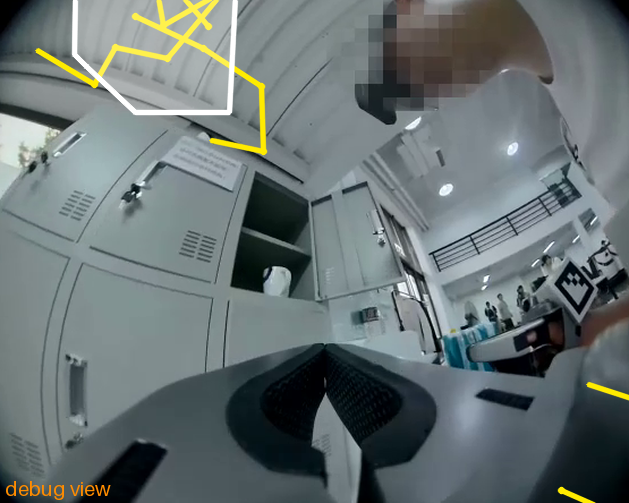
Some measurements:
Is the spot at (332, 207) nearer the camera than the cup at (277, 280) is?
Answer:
No
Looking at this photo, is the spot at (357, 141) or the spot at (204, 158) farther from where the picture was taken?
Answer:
The spot at (357, 141)
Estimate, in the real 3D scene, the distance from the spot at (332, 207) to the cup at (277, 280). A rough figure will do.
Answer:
Roughly 355 mm
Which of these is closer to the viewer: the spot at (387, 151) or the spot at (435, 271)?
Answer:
The spot at (387, 151)
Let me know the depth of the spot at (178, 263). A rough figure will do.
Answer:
Roughly 283 mm
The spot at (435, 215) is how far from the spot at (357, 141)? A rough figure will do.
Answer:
Roughly 5740 mm
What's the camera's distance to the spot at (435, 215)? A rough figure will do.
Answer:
Roughly 5385 mm
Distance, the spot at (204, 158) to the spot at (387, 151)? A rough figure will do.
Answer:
Roughly 4416 mm
